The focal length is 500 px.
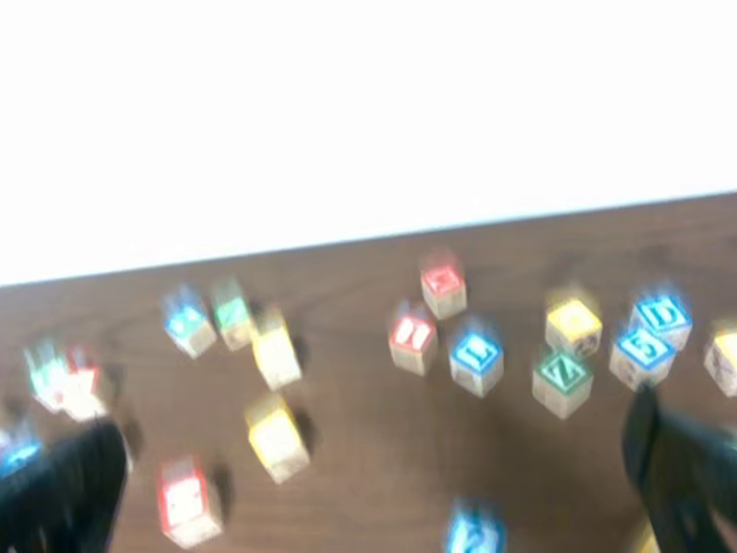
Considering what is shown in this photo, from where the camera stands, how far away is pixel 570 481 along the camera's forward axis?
332mm

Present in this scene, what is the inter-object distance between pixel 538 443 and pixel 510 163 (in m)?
0.261

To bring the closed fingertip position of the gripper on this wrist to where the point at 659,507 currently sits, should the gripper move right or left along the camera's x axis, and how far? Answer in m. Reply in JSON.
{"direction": "right", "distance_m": 0.051}

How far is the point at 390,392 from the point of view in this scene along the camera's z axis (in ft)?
1.342

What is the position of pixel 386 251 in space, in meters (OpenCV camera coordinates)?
(0.019, -0.027, 0.536)

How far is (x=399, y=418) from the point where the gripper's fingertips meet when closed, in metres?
0.307

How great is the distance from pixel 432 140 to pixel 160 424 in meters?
0.354

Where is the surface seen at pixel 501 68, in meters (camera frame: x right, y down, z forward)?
(0.112, -0.176, 0.419)

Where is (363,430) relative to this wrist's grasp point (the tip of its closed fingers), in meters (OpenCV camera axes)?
(-0.004, 0.086, 0.295)

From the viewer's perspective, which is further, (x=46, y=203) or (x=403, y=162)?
(x=46, y=203)

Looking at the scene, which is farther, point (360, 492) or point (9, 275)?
point (9, 275)

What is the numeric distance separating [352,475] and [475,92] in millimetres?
331

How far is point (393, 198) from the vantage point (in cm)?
51.3

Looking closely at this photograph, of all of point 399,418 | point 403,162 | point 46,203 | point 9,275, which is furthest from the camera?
point 9,275

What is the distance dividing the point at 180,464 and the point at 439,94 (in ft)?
1.245

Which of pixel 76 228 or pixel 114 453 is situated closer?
pixel 114 453

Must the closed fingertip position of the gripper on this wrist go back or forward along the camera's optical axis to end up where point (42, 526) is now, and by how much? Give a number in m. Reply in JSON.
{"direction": "back", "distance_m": 0.025}

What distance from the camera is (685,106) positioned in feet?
1.434

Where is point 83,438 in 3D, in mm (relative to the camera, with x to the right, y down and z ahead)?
(-47, 27, 82)

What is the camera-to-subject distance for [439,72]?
0.422 m

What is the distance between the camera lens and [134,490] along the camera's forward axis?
0.391 metres

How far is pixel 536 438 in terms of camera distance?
0.357 m

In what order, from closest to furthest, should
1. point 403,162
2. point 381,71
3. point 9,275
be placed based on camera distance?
1. point 381,71
2. point 403,162
3. point 9,275

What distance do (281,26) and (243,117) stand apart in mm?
90

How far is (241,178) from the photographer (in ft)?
1.647

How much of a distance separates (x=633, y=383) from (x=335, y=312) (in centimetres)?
26.1

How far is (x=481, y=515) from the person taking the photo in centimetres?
30.1
